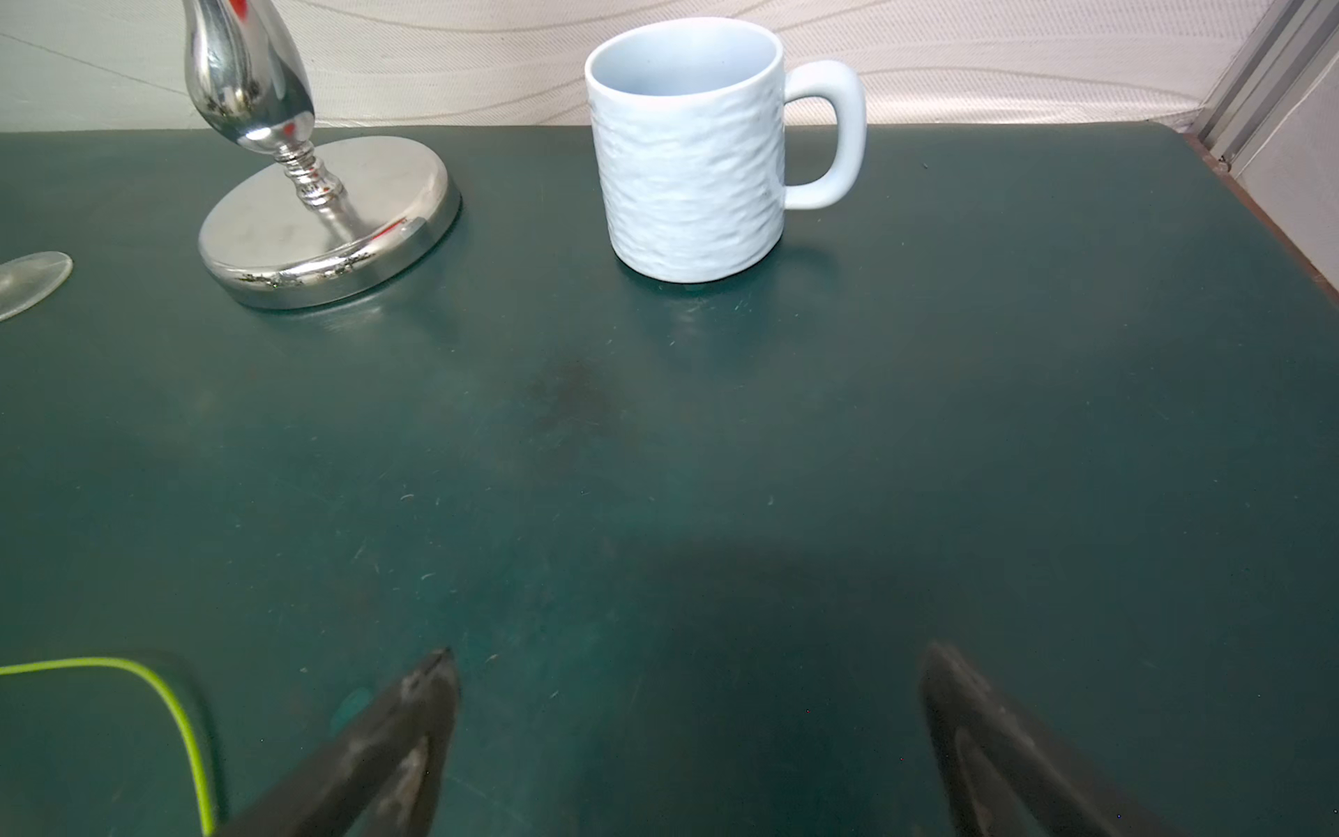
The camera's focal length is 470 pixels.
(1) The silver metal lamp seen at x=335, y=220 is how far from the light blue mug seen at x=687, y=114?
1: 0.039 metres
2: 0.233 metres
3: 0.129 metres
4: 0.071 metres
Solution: 2
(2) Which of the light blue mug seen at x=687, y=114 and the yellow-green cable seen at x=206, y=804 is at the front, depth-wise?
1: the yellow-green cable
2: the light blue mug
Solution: 1
